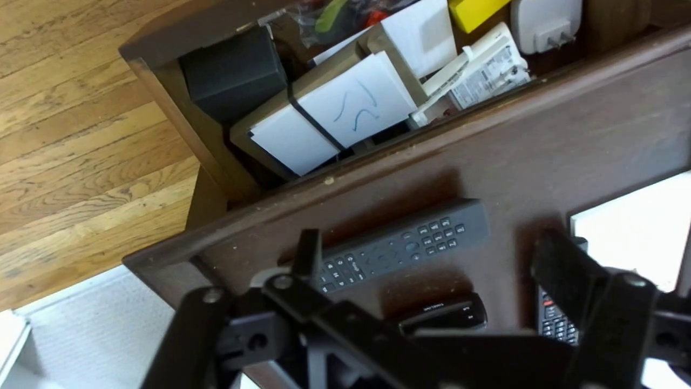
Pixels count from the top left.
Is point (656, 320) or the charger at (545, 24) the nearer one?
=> point (656, 320)
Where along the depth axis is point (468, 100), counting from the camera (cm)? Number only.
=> 35.7
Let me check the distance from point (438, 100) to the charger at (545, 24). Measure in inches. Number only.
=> 4.5
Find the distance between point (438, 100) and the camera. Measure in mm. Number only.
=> 355
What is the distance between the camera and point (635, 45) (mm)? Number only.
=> 271
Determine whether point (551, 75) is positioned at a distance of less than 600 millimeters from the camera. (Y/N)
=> Y.
